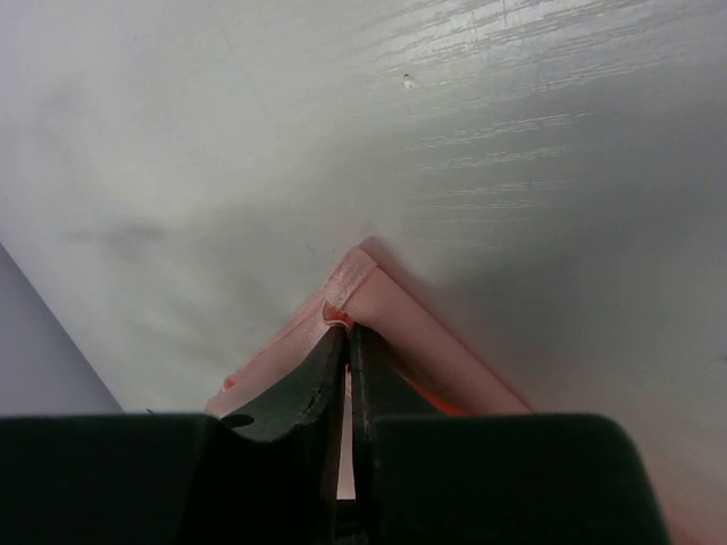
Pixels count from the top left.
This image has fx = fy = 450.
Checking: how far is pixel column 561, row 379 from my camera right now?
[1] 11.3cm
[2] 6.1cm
[1]
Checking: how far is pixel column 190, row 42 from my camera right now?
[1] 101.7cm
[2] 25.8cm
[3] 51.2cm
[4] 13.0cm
[4]
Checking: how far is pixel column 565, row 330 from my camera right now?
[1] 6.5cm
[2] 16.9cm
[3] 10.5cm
[3]
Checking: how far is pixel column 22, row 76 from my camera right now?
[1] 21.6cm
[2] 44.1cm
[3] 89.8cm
[1]
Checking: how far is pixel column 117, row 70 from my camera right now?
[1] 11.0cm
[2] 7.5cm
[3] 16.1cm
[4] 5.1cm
[3]
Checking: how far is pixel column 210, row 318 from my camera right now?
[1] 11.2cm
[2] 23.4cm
[2]
